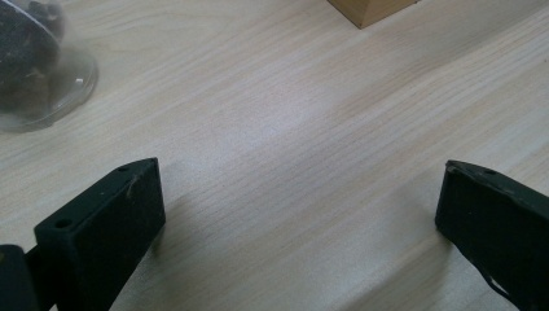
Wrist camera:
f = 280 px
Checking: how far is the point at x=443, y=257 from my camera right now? 9.1 cm.
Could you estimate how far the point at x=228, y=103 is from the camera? 11.9 cm.
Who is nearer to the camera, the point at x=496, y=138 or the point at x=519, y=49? The point at x=496, y=138.
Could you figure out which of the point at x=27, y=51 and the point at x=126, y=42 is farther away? The point at x=126, y=42.
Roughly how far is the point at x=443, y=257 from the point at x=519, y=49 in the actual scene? 10.9 cm.
